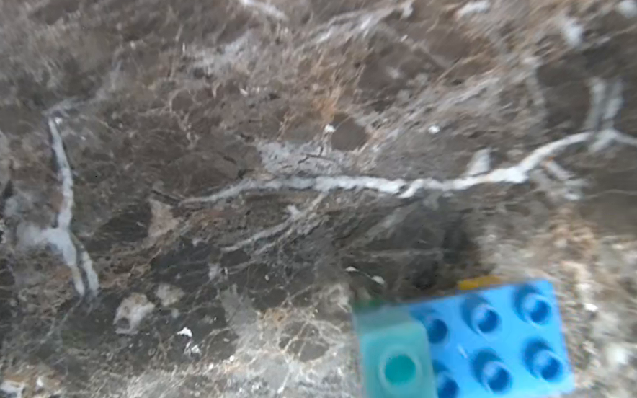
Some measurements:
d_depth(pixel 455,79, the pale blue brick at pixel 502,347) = 7 centimeters
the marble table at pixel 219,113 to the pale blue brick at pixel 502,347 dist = 15 centimeters
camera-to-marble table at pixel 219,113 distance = 22 centimeters
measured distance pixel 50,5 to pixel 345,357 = 19 centimeters
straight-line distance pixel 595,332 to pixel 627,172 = 7 centimeters
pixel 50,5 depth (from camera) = 23 centimeters
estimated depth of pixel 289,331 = 20 centimeters
